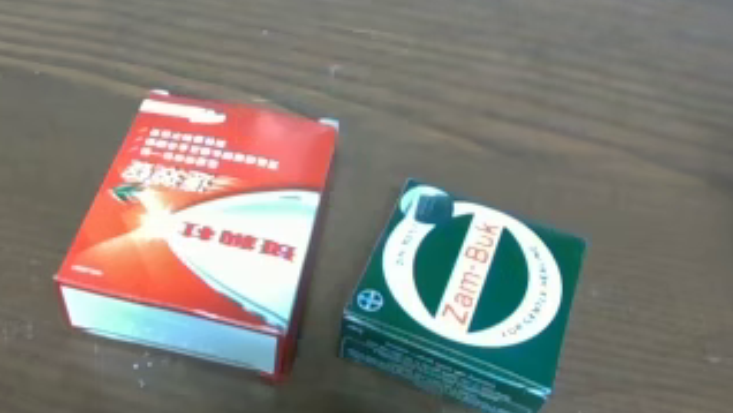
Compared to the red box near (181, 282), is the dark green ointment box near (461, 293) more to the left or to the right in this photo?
right

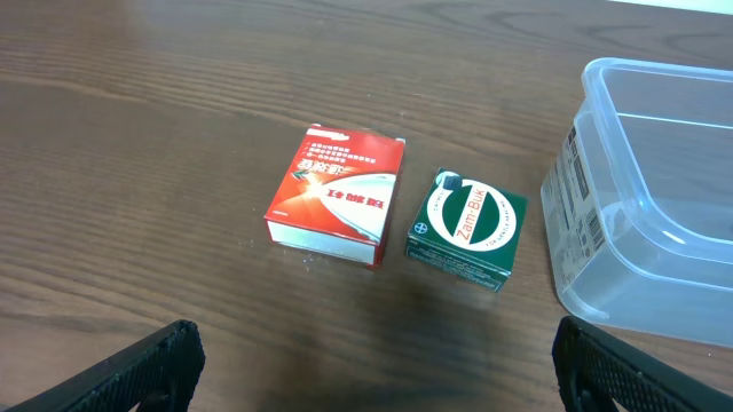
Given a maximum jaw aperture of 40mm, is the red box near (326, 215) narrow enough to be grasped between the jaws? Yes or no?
no

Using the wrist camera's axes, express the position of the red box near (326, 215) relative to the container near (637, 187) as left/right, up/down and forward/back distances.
137mm left / 13mm down / 70mm forward

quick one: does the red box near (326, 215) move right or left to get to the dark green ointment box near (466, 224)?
right

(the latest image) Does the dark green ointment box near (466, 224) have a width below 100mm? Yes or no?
yes

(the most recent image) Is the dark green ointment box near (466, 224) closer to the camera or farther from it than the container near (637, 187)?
farther

